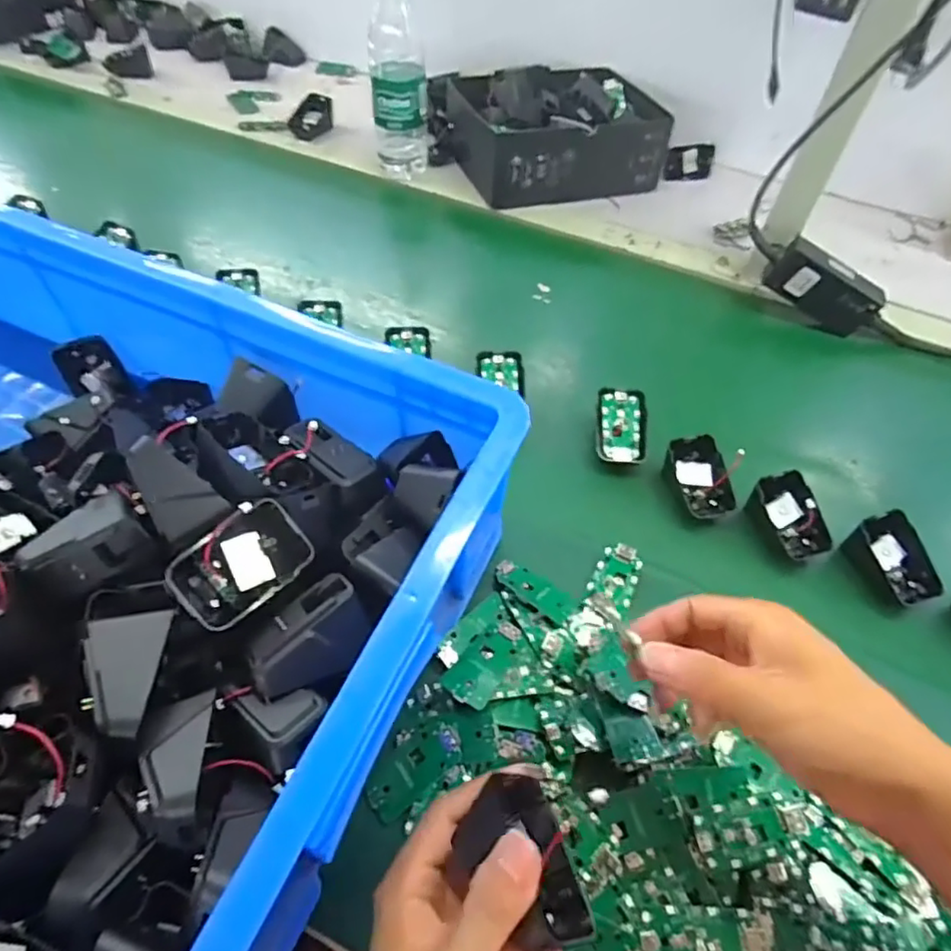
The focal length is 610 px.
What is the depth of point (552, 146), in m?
0.75
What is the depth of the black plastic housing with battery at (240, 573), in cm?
32.7
